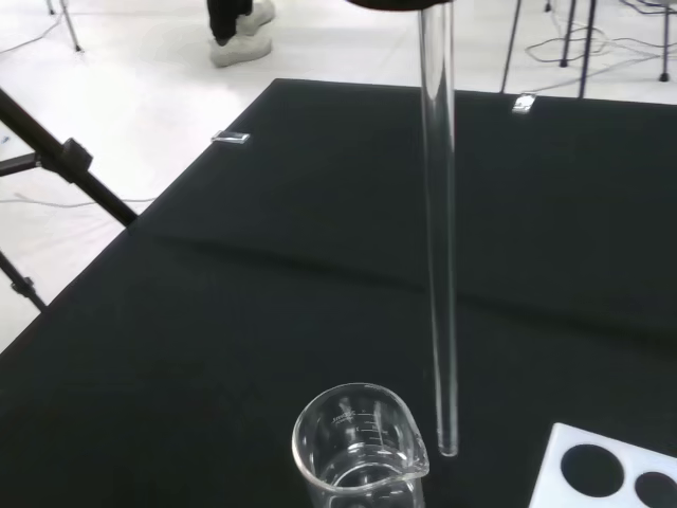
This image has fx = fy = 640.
Of the two, the spot at [596, 32] and the rack at pixel [615, 470], the one nearest the camera is the rack at pixel [615, 470].
The distance separating the rack at pixel [615, 470] and the spot at [129, 439] is roughly 34 centimetres.
Of the spot at [129, 439] and the spot at [570, 174], the more distant from the viewpoint is the spot at [570, 174].
In terms of distance to the camera, between the spot at [145, 352] and the spot at [102, 103] the larger belongs to the spot at [102, 103].
